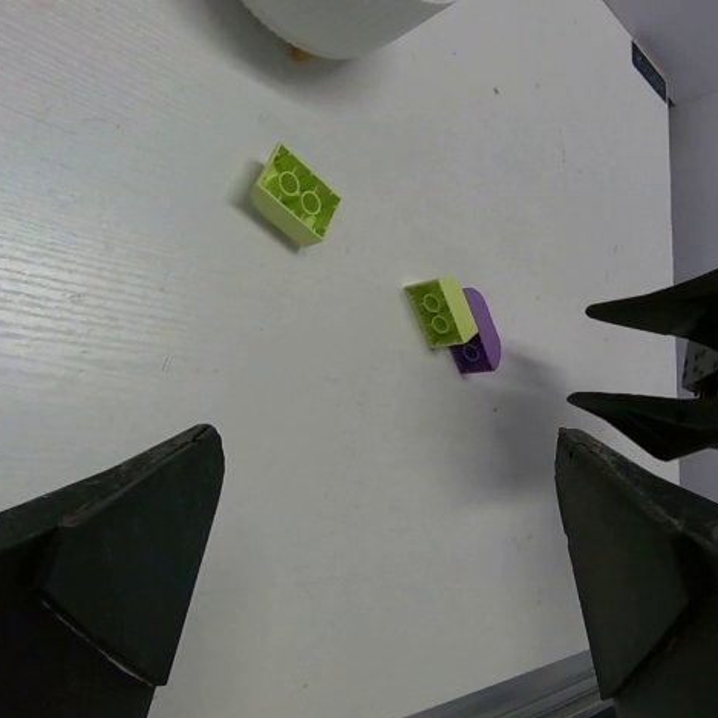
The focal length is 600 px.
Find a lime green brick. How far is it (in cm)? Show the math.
Position in the image: (297, 195)
Opposite edges: (262, 170), (326, 227)
Size in the image = √((326 - 262)² + (227 - 170)²) = 86 px
Actual size ≈ 4.5 cm
Distance from the camera = focal length · actual size / size in the image = 600 · 4.5 / 86 = 31.4 cm
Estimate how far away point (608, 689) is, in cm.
10.9
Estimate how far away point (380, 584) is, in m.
0.38
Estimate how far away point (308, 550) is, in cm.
34.0
